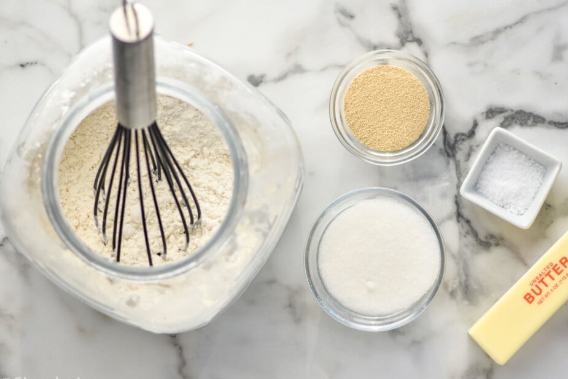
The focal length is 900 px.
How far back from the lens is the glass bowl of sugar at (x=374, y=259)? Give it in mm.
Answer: 590 mm.
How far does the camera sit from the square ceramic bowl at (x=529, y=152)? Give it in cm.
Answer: 59.7 cm.
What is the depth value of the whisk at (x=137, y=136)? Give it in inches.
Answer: 19.7 in.
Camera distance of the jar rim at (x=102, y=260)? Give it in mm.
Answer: 491 mm.
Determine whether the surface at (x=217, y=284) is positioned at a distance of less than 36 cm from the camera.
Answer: No.
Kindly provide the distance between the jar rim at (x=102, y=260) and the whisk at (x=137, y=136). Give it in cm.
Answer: 7.1 cm.
